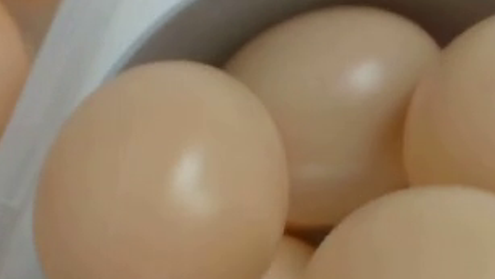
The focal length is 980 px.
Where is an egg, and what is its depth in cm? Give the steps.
Pixel: (163, 187)
Edges: (36, 203), (286, 203)
Size in pixels = 286 − 36 = 250 px
Real size ≈ 4.3 cm
Distance = focal length × real size ÷ size in pixels = 980 × 4.3 ÷ 250 = 16.9 cm
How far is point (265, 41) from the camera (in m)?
0.201
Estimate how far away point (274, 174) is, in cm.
16.6
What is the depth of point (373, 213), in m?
0.130
